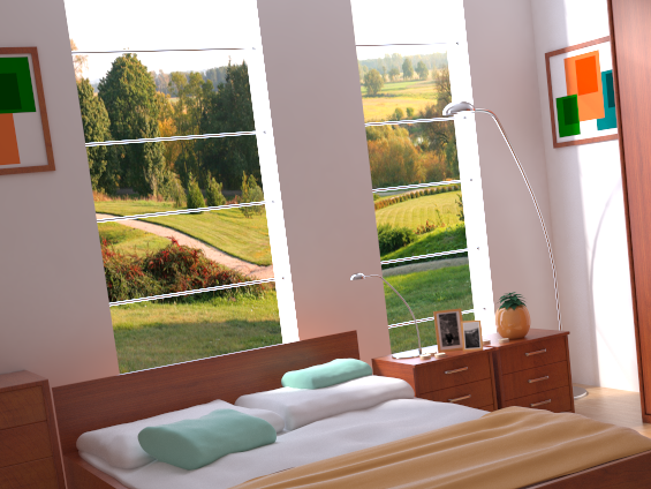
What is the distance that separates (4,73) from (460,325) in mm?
2256

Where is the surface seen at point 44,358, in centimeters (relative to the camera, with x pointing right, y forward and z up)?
(-120, 443, -49)

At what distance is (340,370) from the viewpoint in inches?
174

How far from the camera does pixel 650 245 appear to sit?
4472 millimetres

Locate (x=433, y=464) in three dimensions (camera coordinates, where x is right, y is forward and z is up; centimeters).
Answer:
(34, 313, -68)

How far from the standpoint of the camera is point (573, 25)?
542cm

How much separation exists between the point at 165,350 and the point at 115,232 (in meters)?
0.84

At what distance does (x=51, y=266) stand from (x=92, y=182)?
228cm

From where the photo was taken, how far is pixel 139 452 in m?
3.73

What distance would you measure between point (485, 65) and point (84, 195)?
2283 millimetres

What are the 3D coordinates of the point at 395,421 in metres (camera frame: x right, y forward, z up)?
(0.27, 3.93, -0.69)

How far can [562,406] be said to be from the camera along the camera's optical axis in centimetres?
487

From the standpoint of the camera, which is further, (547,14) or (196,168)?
(196,168)

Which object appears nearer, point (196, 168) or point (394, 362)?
point (394, 362)

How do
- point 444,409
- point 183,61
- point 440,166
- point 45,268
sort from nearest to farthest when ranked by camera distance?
point 444,409 < point 45,268 < point 183,61 < point 440,166

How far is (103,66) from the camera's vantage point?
6720 millimetres

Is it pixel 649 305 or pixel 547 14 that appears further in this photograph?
pixel 547 14

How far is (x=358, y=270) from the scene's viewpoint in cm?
516

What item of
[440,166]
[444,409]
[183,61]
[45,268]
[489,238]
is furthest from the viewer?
[440,166]

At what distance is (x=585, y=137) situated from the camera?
5.41m

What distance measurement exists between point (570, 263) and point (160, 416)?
8.40 feet

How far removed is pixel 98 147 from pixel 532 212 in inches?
111

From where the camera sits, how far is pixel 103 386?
429 cm
